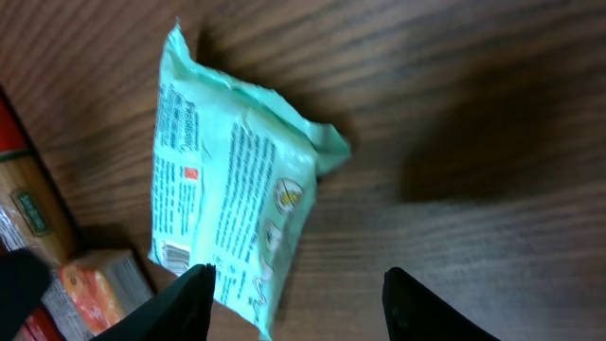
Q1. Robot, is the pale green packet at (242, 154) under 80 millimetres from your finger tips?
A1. Yes.

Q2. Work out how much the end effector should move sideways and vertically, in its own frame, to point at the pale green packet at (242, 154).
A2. Left 19 millimetres; up 32 millimetres.

